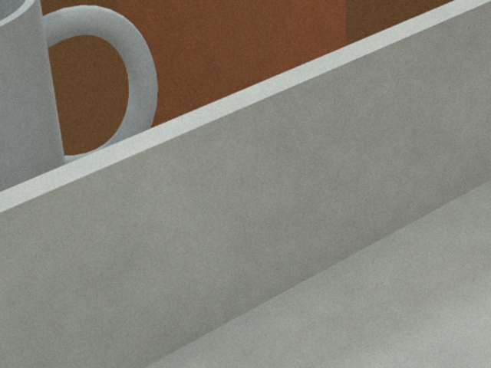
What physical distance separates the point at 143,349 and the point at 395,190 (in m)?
0.106

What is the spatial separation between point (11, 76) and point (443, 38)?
14.0 centimetres

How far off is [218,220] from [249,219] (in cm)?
1.3

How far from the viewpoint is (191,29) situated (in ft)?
5.285

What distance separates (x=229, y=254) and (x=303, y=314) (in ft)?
0.109

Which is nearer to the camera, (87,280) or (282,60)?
(87,280)

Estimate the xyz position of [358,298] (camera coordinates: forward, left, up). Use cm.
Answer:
(39.6, -3.6, -3.7)

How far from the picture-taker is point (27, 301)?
333 millimetres

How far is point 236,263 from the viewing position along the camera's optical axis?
0.381 metres

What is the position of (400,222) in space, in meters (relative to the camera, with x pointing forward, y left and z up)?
(0.427, -0.053, -0.013)

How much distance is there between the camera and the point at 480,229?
1.395 ft

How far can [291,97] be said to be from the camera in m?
0.369

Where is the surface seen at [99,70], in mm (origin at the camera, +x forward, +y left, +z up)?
(2574, 304, 236)

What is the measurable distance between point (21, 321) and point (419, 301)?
0.130 metres

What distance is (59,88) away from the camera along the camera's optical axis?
8.249 ft

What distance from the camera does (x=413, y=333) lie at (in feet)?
1.244

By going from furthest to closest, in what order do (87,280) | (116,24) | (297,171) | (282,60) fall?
(282,60), (116,24), (297,171), (87,280)

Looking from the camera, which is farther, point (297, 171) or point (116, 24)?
point (116, 24)

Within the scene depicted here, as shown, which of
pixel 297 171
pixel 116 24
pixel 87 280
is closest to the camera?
pixel 87 280

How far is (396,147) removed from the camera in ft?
1.346

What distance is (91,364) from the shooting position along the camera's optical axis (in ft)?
1.174

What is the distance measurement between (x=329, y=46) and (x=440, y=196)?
3.264 ft
